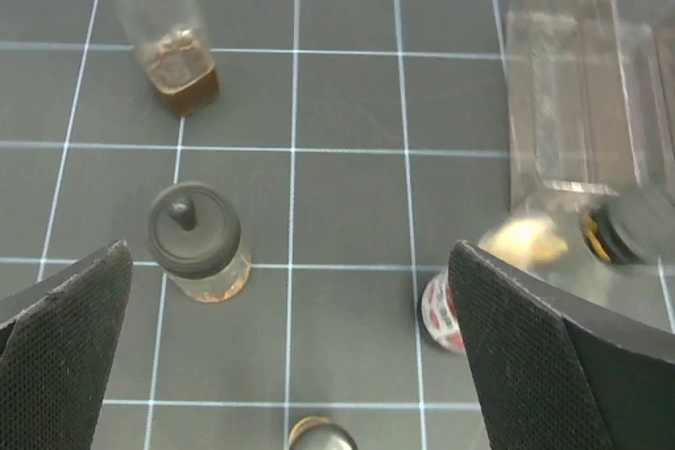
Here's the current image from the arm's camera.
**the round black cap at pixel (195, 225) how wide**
5.8 cm

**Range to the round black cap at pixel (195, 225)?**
32.6 cm

